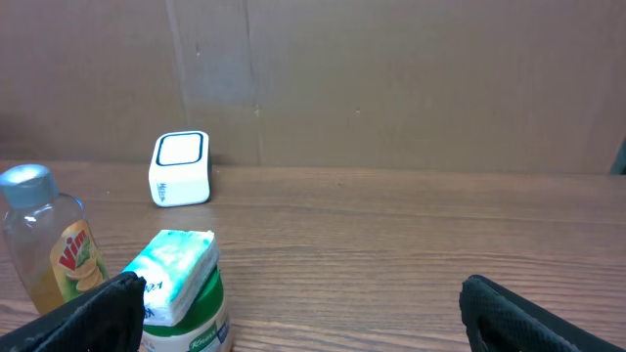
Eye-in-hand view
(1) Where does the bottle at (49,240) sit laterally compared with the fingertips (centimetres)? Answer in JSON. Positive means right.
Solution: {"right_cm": -20.9}
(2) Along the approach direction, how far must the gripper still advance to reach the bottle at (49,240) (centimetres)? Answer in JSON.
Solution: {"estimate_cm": 13.3}
